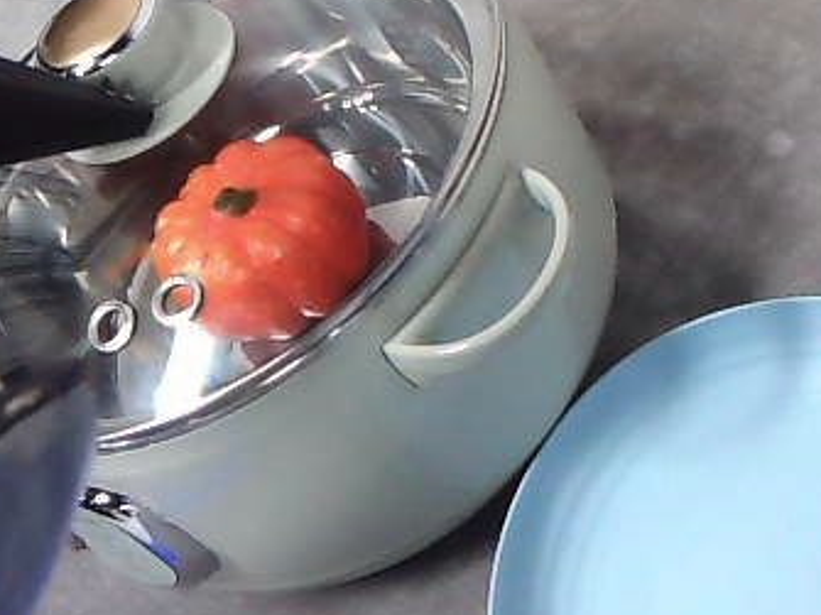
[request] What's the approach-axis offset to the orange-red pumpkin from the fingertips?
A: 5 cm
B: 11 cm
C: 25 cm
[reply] C
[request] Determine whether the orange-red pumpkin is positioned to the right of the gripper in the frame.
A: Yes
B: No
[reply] B
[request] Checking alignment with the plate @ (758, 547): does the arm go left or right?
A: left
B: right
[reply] B
